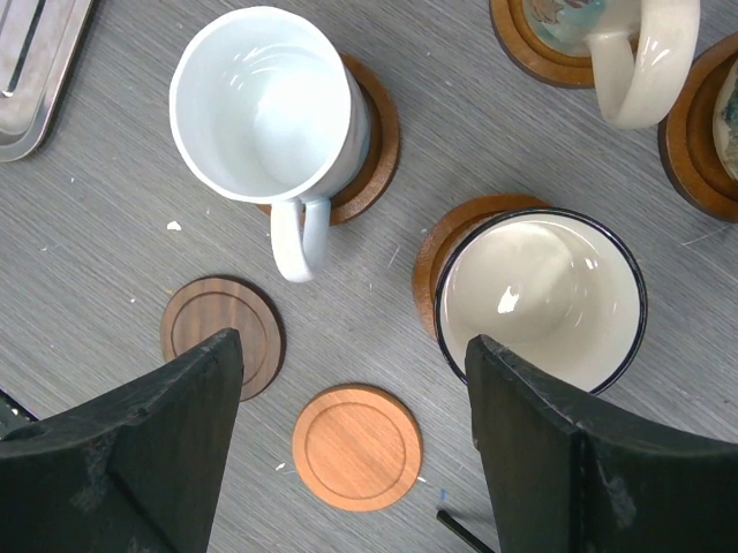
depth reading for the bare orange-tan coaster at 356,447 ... 33.7 cm
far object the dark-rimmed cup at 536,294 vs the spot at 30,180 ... the spot at 30,180
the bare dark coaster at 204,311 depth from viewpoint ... 34.0 cm
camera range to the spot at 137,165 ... 34.1 cm
